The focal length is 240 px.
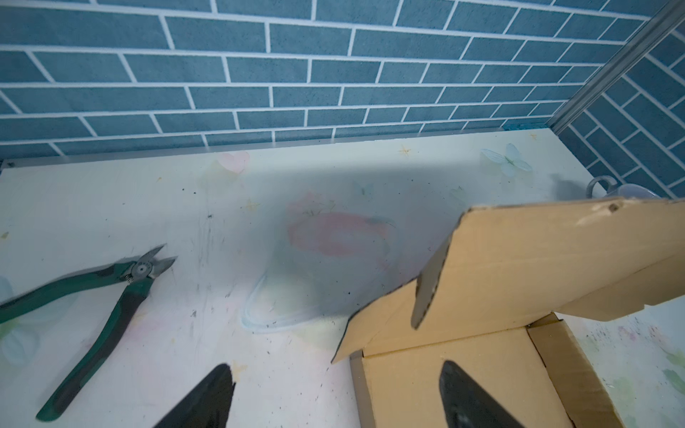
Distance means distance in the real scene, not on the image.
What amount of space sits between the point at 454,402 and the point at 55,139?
58.9 cm

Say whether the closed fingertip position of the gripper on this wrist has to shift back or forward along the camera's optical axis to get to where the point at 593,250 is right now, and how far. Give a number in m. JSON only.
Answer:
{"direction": "forward", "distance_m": 0.060}

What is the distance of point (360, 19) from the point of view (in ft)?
1.143

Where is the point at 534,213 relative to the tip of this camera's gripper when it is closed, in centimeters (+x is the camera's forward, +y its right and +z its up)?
(1.1, 8.9, 5.9)

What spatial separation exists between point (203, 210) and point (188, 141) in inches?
6.18

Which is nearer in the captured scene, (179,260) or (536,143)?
(179,260)

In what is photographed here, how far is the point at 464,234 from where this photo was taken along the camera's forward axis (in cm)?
10.9

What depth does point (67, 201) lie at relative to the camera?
342 mm

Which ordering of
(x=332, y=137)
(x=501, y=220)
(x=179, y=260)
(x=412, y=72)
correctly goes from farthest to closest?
(x=332, y=137)
(x=412, y=72)
(x=179, y=260)
(x=501, y=220)

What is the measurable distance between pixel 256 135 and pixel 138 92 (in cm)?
17.8

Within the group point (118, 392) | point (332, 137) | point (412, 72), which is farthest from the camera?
point (332, 137)

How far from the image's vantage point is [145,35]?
302mm

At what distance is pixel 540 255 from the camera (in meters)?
0.144

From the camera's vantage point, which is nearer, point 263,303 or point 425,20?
point 263,303

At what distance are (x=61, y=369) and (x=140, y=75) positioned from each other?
0.352 meters

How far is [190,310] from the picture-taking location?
11.89 inches

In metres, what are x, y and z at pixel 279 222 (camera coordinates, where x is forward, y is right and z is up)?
(0.380, -0.086, 0.016)

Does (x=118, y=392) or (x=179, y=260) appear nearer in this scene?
(x=118, y=392)

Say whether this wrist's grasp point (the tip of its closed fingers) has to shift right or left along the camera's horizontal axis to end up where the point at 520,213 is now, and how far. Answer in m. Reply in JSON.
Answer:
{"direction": "right", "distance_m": 0.081}

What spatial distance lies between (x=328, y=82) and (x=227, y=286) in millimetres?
350

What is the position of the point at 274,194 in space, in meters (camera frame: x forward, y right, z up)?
(0.403, -0.100, 0.060)

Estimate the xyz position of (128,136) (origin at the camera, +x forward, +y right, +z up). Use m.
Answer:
(0.402, -0.342, 0.153)

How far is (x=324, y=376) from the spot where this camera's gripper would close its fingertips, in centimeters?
22.7

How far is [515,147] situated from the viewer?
1.889ft

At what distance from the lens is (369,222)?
40.8cm

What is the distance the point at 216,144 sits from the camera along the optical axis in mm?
459

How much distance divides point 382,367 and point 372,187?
0.277m
